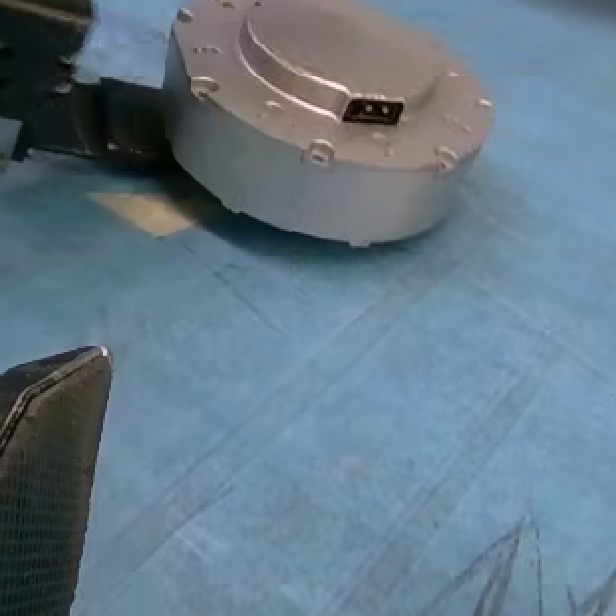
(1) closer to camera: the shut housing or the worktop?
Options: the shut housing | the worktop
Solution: the worktop
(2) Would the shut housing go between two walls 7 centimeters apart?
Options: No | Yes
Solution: No
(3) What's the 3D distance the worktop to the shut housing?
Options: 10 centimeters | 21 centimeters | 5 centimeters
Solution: 10 centimeters
